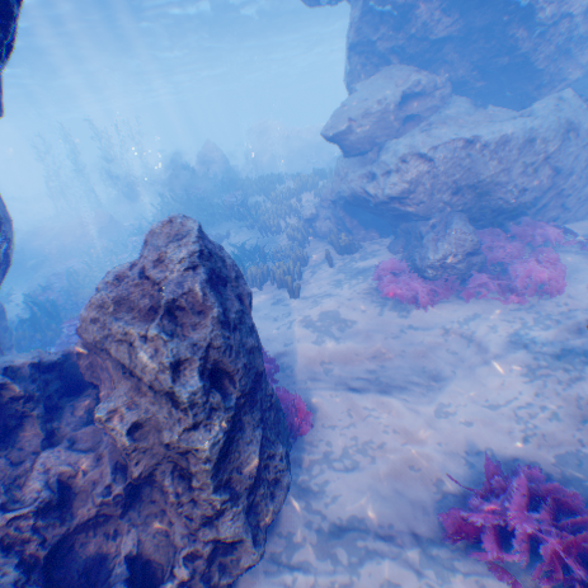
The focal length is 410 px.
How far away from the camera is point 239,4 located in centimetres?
2501

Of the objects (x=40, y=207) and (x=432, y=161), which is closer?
(x=432, y=161)

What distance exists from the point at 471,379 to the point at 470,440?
1.45 m

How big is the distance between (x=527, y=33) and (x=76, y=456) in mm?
13809

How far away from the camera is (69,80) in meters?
35.6

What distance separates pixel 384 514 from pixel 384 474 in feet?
2.08

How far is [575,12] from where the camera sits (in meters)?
10.4

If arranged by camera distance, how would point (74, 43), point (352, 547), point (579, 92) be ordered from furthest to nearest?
point (74, 43)
point (579, 92)
point (352, 547)

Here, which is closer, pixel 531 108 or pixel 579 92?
pixel 531 108

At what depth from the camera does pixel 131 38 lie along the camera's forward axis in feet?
89.5

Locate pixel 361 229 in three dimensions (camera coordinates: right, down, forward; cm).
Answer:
(229, -228, 1390)

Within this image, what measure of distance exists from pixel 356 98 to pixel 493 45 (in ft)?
13.2

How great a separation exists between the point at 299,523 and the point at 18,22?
21.3 ft

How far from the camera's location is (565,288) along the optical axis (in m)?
9.65

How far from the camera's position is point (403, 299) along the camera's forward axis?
33.6 ft

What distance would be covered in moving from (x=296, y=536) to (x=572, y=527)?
126 inches

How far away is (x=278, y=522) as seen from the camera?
5533 millimetres

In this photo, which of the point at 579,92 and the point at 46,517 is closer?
the point at 46,517

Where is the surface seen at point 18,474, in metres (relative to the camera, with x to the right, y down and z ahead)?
(-3.03, 1.96, 4.55)

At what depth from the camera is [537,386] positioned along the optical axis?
7367 mm

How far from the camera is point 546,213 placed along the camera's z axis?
1178 centimetres

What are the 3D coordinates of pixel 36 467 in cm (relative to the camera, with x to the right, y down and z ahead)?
(-283, 188, 454)

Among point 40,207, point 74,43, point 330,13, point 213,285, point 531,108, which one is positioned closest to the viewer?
point 213,285
